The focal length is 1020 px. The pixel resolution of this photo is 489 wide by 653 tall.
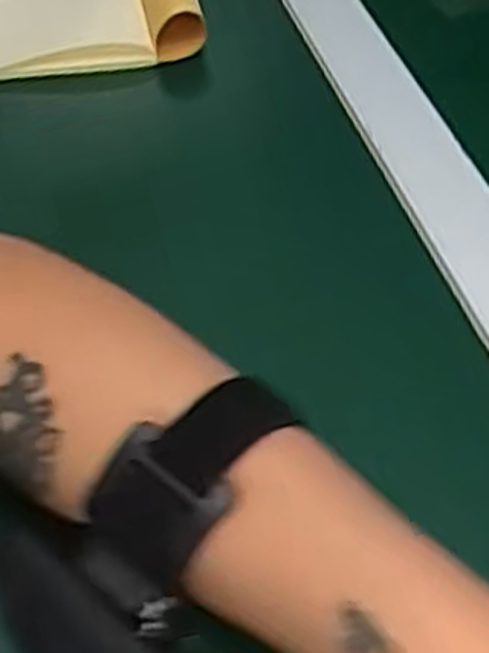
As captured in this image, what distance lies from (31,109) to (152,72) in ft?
0.220

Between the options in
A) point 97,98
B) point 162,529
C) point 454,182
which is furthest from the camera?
point 454,182

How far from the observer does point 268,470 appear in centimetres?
27.5

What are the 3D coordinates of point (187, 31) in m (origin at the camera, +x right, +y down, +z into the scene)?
(-0.030, -0.154, 0.521)

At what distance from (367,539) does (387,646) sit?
0.027 metres

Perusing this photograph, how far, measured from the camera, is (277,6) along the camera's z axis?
55.0cm

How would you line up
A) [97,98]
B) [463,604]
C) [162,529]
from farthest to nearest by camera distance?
[97,98]
[162,529]
[463,604]

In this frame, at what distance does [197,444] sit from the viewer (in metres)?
0.281

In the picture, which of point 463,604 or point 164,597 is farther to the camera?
point 164,597

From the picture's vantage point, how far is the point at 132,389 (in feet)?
0.955

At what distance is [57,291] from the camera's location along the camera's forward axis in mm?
315

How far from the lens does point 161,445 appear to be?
0.919 feet

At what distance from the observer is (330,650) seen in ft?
0.860

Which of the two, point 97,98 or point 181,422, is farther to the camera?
point 97,98

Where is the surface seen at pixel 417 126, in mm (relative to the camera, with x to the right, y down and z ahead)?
(123, -144, 737)

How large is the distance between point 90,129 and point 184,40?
6.8cm

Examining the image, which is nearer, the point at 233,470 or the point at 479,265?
the point at 233,470

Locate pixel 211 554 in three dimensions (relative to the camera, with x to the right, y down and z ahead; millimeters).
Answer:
(-9, 60, 272)

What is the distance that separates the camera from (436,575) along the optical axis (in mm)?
259

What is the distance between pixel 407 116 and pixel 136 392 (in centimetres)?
49.6

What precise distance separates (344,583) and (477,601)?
31mm

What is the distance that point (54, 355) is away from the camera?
0.978 feet
